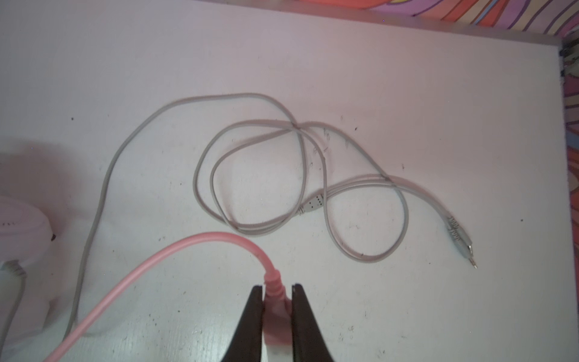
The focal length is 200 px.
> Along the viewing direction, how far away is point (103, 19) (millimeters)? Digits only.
276
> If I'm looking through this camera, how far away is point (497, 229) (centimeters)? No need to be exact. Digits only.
24
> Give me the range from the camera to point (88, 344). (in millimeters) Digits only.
222
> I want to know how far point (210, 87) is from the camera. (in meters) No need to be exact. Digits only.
0.26
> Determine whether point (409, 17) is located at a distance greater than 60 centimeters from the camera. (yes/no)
no
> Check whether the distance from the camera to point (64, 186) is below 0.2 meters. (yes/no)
no
